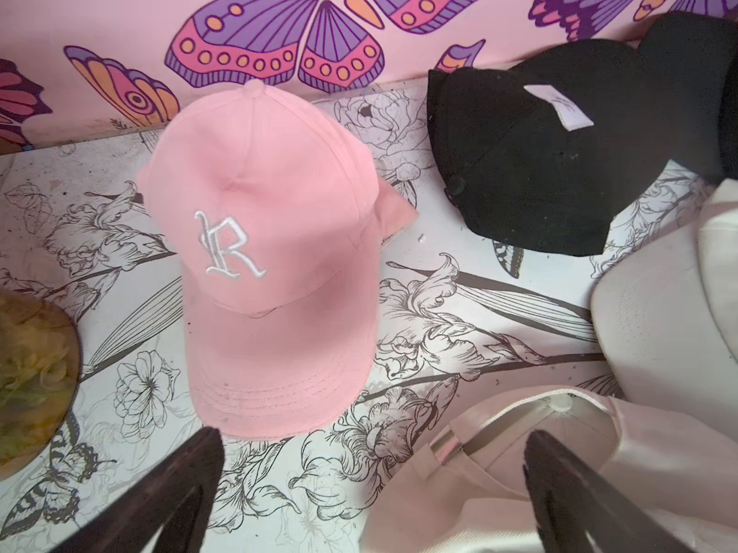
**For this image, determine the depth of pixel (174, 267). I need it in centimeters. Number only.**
29.0

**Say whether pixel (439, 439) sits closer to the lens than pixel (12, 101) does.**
Yes

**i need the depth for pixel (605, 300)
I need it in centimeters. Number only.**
24.9

